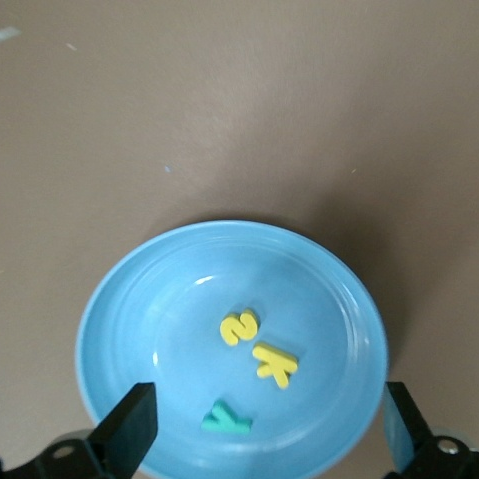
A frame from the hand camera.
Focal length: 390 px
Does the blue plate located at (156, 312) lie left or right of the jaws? Left
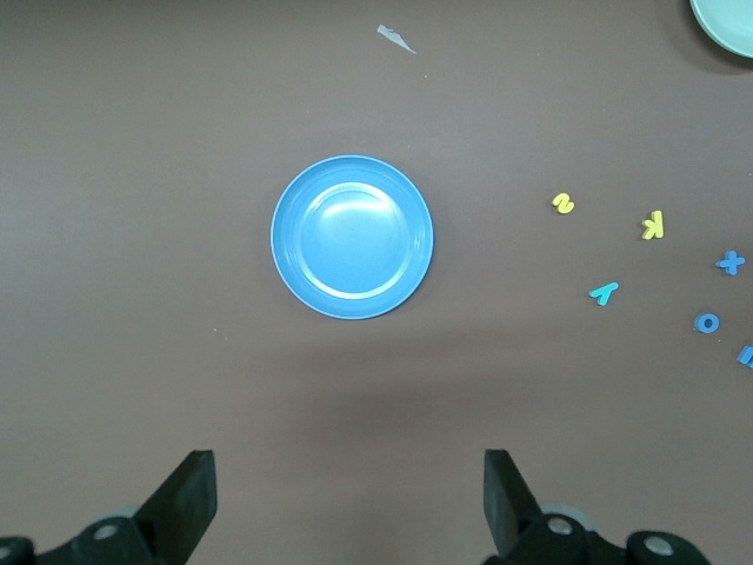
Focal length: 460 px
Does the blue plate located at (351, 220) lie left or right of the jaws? Left
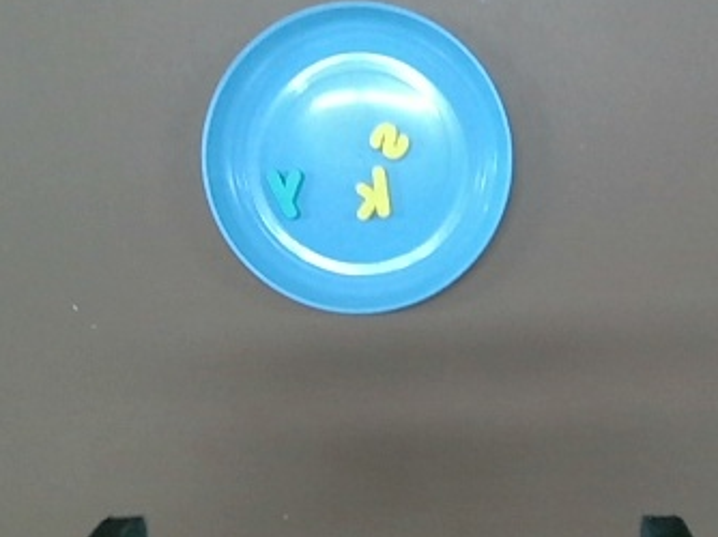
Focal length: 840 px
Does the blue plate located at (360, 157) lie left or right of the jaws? Left
